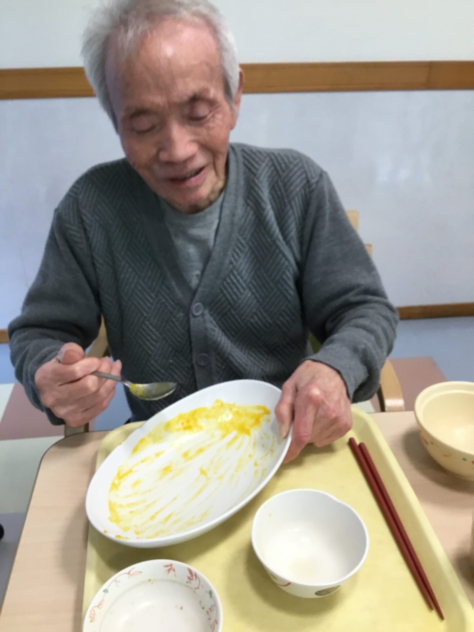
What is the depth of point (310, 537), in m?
0.53
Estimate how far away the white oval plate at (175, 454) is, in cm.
63.7
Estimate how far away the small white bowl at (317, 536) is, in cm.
56.0
